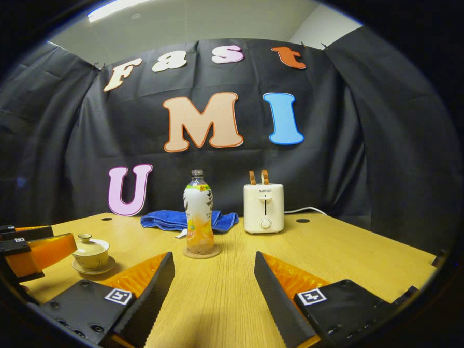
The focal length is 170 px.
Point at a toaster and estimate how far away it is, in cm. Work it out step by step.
Location: (264, 208)
Edges: (243, 201), (284, 201)
Size in the image = 284 − 243 = 41 px
True size ≈ 12.1 cm
Distance = focal length × true size / size in the image = 170 × 12.1 / 41 = 50.2 cm
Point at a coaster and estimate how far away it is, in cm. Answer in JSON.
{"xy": [202, 252], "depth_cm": 35.3}
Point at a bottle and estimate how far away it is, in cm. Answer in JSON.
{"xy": [198, 214], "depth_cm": 34.4}
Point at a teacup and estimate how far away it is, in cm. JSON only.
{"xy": [91, 250], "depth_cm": 20.6}
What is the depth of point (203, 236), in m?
0.351
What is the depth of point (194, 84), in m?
0.719
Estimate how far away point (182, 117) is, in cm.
73.3
